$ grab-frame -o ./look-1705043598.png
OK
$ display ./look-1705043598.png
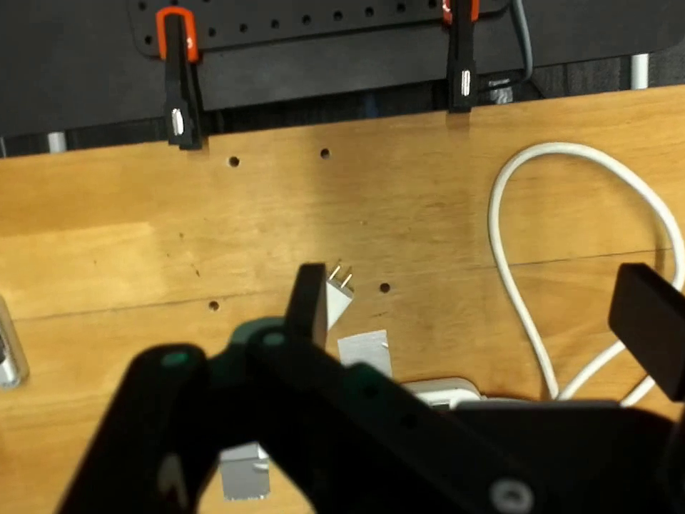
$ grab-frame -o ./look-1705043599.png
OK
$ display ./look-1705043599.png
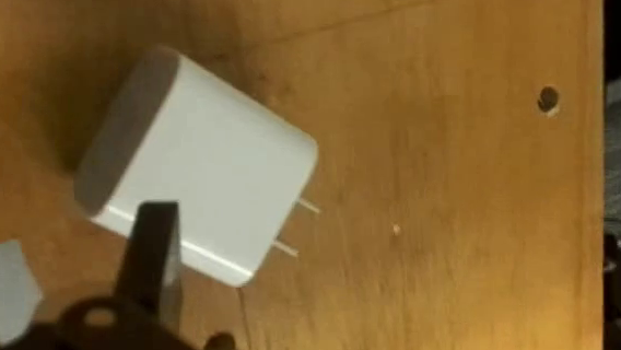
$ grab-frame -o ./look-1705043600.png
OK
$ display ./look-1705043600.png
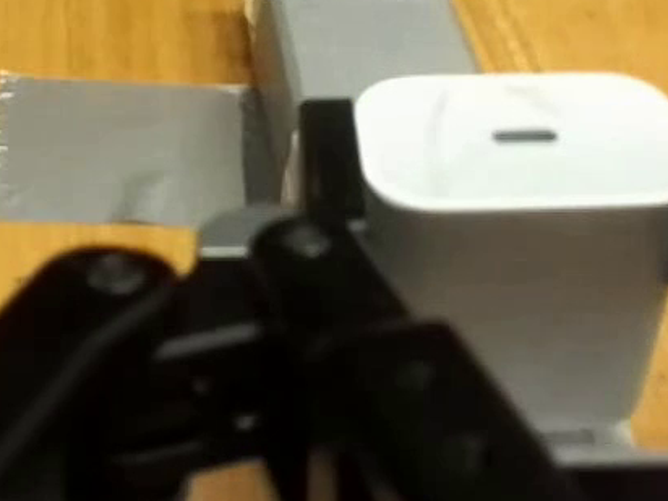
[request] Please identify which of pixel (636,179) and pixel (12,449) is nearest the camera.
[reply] Pixel (12,449).
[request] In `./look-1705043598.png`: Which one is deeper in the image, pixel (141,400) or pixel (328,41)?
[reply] Pixel (328,41).
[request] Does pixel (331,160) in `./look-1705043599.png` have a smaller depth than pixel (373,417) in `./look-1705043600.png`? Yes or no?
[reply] No.
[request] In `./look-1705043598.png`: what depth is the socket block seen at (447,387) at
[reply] 47.6 cm.
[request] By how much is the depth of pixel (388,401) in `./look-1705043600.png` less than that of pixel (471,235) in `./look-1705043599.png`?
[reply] 16.8 cm.
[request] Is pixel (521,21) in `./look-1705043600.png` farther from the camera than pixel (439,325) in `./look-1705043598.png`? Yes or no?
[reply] No.
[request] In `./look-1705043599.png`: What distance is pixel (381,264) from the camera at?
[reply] 24.7 cm.
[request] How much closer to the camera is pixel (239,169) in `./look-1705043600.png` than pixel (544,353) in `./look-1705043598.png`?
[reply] 21.6 cm.
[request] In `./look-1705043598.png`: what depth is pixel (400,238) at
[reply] 47.2 cm.
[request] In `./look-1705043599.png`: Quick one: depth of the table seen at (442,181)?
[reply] 25.1 cm.
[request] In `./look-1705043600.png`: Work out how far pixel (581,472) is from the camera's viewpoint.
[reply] 10.0 cm.
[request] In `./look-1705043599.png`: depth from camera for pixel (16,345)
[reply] 10.9 cm.
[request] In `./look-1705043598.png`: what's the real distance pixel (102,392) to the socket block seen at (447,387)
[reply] 32.9 cm.
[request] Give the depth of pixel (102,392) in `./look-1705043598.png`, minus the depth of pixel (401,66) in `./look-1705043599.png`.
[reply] 29.0 cm.
